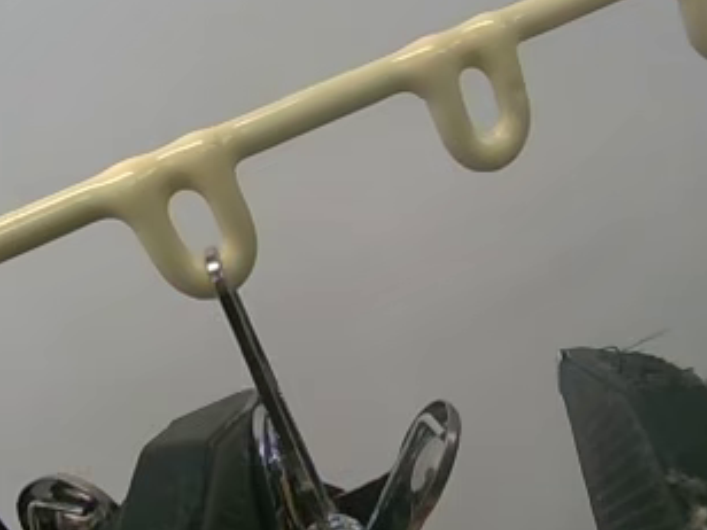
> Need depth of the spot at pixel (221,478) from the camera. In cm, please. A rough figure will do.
8 centimetres
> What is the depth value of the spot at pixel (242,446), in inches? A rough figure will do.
4 inches
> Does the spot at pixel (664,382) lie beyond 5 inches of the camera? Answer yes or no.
no
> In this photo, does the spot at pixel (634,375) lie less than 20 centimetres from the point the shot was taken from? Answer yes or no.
yes
